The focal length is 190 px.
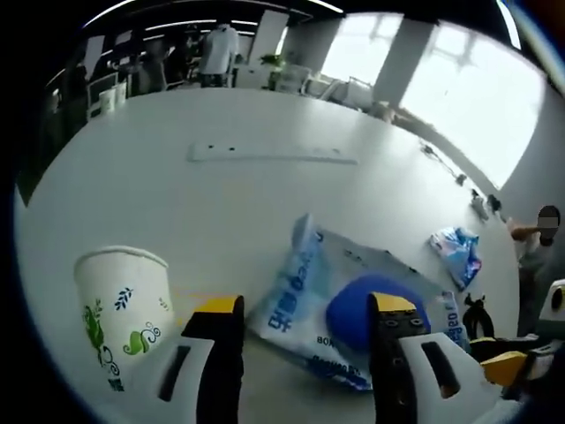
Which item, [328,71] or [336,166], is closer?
[336,166]

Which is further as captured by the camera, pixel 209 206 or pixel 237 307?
pixel 209 206

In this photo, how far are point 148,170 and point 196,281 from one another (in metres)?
0.17

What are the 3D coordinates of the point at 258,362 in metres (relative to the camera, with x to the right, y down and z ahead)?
(-0.028, 0.095, 0.094)

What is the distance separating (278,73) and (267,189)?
303.8 cm

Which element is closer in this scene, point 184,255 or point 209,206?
point 184,255

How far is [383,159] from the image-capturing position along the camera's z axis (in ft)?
1.37

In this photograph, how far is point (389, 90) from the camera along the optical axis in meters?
2.08

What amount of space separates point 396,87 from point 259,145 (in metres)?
2.83

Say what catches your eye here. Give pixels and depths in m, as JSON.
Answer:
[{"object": "white table", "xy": [221, 203], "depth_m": 0.179}, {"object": "long white strip", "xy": [269, 155], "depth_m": 0.268}, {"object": "blue packet", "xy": [456, 253], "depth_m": 0.194}]

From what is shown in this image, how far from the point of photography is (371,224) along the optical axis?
0.734 feet

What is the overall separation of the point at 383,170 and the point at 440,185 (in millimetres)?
297

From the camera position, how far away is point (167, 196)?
6.40 inches

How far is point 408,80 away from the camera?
5.758ft

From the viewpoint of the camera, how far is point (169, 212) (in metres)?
0.15

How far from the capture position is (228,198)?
0.19 meters

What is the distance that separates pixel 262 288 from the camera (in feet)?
0.44

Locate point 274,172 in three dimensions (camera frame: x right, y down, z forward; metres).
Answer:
(-0.034, -0.059, 0.241)
